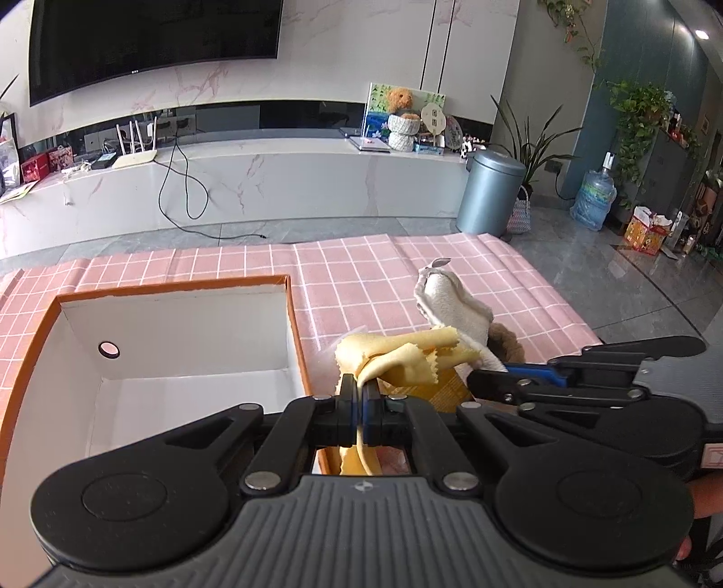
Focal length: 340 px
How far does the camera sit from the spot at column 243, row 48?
Roughly 1.005 m.
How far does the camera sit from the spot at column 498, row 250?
Roughly 0.590 m.
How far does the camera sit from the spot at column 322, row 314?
Roughly 0.402 m.
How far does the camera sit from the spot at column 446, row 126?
Roughly 1.520 m.
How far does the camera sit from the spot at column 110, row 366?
Roughly 0.263 m.
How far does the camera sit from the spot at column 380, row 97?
Roughly 1.374 m.
